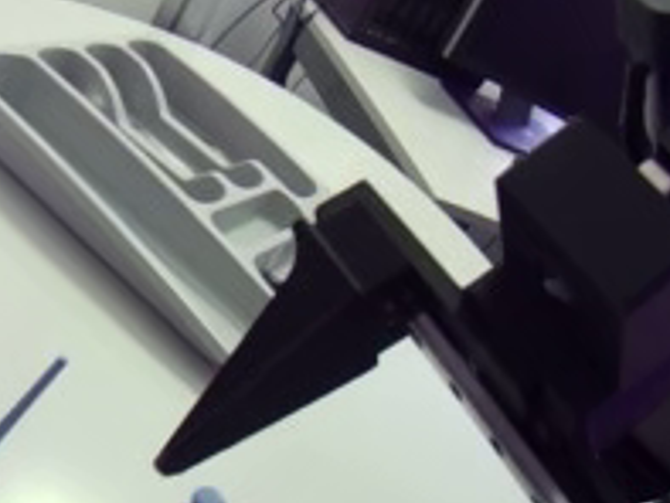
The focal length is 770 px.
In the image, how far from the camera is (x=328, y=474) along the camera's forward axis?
0.54 m

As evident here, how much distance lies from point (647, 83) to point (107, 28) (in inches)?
33.34

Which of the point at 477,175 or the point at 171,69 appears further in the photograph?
the point at 477,175

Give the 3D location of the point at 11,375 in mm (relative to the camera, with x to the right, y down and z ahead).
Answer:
(-199, 75, 443)

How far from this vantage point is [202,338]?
527 mm

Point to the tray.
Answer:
(164, 158)

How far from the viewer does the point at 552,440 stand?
0.19 metres

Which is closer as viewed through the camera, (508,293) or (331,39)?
(508,293)

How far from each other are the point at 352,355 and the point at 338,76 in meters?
1.23

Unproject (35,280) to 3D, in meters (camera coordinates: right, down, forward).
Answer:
(-0.212, 0.018, 0.518)

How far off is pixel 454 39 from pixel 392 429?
0.85 metres

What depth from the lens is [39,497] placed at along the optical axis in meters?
0.39

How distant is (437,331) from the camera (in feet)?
0.70

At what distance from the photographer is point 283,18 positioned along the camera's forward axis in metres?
1.63

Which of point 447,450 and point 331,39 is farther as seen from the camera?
point 331,39

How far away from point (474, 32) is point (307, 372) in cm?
116.9

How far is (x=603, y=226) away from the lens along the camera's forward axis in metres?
0.15

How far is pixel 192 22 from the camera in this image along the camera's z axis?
40.85 inches
